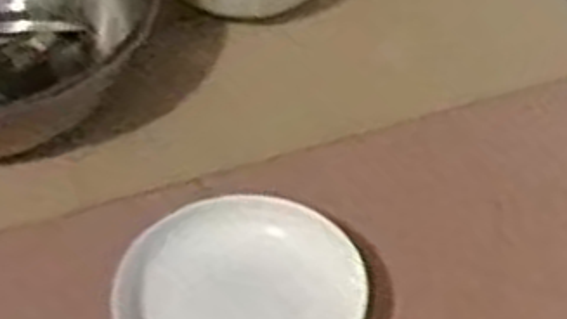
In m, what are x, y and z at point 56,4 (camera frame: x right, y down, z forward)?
(-0.163, -0.112, 0.962)

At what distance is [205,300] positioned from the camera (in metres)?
0.778

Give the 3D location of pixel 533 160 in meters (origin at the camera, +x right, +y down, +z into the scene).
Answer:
(0.170, 0.001, 0.882)

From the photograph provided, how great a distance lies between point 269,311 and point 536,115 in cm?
26.7

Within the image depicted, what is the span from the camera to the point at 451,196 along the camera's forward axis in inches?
33.63

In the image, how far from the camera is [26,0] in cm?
95.7

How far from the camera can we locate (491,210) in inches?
33.27

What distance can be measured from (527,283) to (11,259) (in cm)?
31.7

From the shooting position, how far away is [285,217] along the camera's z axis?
30.77 inches

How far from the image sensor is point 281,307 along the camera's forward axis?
768 mm

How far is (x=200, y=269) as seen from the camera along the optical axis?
0.779 m

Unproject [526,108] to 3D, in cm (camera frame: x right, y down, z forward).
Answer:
(17.3, -3.7, 92.2)

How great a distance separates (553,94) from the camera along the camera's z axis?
3.066 feet

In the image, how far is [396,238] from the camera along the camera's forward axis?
32.19 inches
